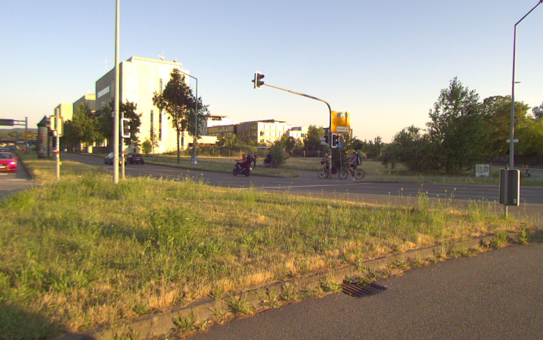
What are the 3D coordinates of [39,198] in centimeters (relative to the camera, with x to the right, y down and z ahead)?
(-611, 73, 1015)

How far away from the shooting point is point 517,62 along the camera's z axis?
22239 mm

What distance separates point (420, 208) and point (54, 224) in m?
7.52

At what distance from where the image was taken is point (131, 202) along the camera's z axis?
8974 mm

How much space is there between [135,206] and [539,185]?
2160 centimetres

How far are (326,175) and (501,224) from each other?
66.8ft

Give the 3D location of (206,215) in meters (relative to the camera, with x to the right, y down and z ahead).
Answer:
(-1.33, 0.88, 7.75)

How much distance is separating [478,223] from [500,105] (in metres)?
82.7

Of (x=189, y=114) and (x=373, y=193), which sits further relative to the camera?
(x=189, y=114)

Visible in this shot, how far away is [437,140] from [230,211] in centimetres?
2621

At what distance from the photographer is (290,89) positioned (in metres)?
23.5

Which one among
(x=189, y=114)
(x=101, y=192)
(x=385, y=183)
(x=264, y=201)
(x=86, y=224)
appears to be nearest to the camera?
(x=86, y=224)

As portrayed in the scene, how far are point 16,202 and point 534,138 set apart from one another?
254 ft

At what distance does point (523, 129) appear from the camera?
2726 inches

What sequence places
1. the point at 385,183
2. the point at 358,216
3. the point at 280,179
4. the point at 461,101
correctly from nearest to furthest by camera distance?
the point at 358,216, the point at 385,183, the point at 280,179, the point at 461,101

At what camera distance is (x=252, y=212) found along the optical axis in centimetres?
828

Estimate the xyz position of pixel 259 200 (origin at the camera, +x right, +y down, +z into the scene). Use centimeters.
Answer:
(-32, 77, 1011)

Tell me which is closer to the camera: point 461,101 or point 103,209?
point 103,209

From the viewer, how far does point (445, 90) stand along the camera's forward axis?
30960 millimetres

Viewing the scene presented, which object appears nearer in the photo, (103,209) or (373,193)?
(103,209)

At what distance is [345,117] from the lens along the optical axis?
26456 mm

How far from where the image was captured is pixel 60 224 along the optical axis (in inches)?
262

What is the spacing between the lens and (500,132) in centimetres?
7463
